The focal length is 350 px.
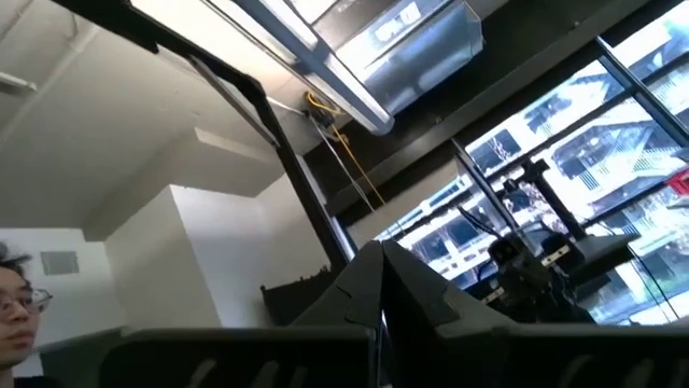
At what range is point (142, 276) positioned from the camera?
3402mm

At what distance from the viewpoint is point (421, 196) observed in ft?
12.78

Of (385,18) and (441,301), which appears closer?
(441,301)

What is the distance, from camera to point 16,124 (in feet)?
7.14

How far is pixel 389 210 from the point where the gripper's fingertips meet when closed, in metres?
3.95

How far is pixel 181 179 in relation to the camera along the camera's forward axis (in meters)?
3.46

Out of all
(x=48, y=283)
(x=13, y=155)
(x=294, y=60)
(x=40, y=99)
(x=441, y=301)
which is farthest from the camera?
(x=48, y=283)

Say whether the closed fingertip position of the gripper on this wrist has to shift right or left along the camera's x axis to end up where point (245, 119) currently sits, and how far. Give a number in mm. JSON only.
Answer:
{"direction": "left", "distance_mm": 281}

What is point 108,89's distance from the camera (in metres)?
2.28

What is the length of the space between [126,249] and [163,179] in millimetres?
875

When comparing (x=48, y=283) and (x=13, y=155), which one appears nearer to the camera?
(x=13, y=155)

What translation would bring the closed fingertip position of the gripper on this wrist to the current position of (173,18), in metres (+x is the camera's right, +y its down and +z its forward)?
(-1.034, -1.065, 1.925)

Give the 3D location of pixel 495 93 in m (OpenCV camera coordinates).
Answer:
(1.480, -1.033, 3.468)

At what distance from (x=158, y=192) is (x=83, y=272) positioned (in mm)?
1023

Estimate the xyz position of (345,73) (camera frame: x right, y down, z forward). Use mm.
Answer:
(-15, -721, 2046)

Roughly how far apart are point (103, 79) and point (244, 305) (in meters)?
2.19

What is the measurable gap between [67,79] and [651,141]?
14.982 ft

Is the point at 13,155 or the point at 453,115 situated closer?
the point at 13,155

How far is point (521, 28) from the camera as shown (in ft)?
11.15

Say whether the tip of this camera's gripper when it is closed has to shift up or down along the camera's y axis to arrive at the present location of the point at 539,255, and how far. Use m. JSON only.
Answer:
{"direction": "down", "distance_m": 0.080}

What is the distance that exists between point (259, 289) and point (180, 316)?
0.77 metres

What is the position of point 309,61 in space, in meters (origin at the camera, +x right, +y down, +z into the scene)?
(-0.194, -0.686, 1.775)

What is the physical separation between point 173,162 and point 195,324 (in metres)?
1.49

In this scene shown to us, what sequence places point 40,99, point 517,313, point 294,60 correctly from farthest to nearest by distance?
point 40,99 > point 294,60 > point 517,313

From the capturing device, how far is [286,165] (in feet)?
3.11

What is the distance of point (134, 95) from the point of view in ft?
7.91

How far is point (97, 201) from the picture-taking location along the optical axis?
318.9cm
